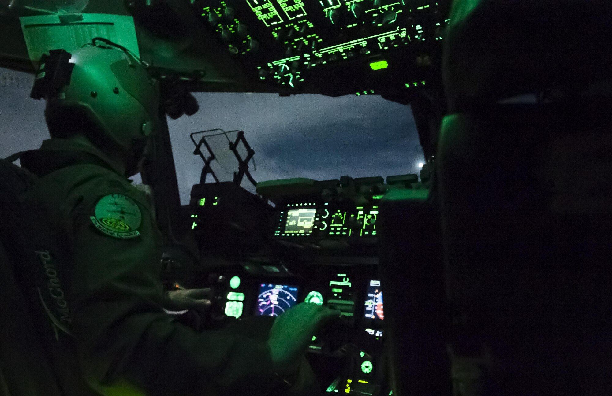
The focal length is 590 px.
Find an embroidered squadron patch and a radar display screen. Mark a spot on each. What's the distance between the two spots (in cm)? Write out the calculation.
Embroidered squadron patch: at (117, 216), depth: about 102.0 cm
Radar display screen: at (275, 299), depth: about 254.3 cm
Gap across the image: about 45.0 cm
Depth gap = 254.3 - 102.0 = 152.3 cm
Total distance = sqrt(gap across the image^2 + depth gap^2) = sqrt(45.0^2 + 152.3^2) = 158.8 cm
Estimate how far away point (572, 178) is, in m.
0.808
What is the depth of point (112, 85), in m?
1.265
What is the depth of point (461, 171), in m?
0.854
